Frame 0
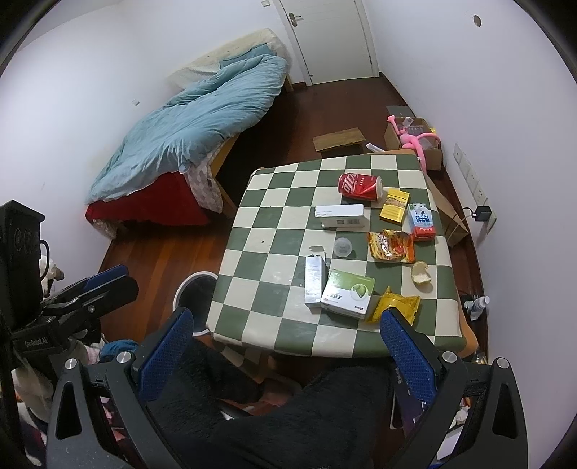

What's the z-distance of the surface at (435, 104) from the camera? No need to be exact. 33 inches.
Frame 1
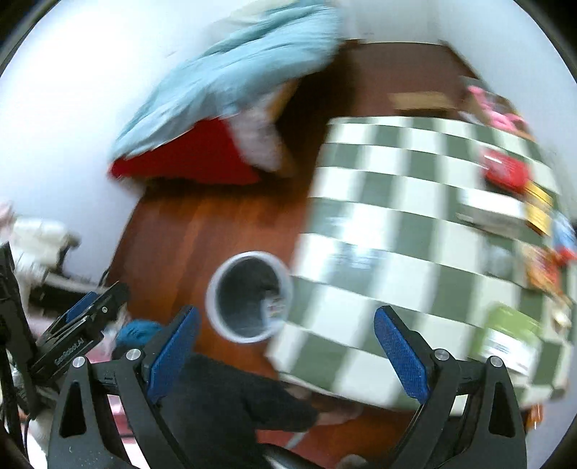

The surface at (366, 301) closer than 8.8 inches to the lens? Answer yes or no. No.
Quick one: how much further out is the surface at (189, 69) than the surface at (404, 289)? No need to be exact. 40 inches.
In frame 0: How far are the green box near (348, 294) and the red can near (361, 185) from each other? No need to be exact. 11 inches.
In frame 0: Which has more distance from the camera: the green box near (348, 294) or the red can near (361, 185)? The red can.
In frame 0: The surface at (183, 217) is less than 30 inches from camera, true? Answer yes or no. No.
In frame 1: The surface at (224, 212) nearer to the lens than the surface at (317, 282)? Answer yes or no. No.
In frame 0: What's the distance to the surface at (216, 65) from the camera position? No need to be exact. 79 inches.
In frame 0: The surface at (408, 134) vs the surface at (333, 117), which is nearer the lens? The surface at (408, 134).
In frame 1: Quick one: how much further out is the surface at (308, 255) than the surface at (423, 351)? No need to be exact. 12 inches.
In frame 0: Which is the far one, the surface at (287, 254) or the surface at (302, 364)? The surface at (302, 364).
